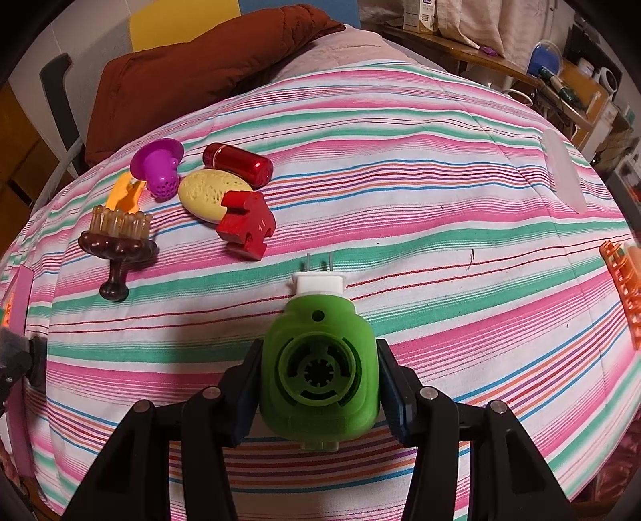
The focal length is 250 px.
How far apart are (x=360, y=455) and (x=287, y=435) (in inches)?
1.76

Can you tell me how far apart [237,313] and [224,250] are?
0.152 ft

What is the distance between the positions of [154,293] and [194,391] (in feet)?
0.25

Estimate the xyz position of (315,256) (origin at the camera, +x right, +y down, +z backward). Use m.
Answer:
(-0.002, -0.014, -0.150)

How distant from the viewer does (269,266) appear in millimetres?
149

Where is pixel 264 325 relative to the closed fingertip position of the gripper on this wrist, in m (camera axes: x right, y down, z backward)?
(-0.031, -0.011, -0.003)

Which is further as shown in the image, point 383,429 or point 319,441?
point 383,429

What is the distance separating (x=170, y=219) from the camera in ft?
0.57

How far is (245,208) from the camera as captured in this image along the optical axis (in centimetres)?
12.1

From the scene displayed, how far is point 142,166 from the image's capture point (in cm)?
16.4

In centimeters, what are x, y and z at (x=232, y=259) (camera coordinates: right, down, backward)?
(-5.6, -1.4, -15.3)

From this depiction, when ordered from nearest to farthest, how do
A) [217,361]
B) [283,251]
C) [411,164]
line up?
[217,361] → [283,251] → [411,164]

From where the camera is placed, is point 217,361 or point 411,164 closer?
point 217,361

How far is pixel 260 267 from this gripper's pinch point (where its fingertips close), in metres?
0.06

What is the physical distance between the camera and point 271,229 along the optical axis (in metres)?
0.15

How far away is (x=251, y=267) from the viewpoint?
15.0cm

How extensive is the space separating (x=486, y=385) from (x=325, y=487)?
0.10 m

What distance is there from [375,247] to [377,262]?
1.1 cm

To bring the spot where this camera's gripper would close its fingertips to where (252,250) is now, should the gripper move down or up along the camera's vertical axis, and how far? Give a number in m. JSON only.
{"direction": "up", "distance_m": 0.054}

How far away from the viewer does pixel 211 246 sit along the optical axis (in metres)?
0.16

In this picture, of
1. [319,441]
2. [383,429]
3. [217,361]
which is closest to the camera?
[319,441]

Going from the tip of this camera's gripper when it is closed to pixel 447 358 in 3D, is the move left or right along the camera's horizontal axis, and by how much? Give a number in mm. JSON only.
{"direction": "right", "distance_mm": 68}

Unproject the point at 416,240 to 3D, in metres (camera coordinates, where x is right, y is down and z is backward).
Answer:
(0.063, -0.025, -0.148)

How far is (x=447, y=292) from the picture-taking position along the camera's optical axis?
13.1cm

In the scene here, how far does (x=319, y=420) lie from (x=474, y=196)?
0.19m

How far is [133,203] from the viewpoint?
0.598 ft
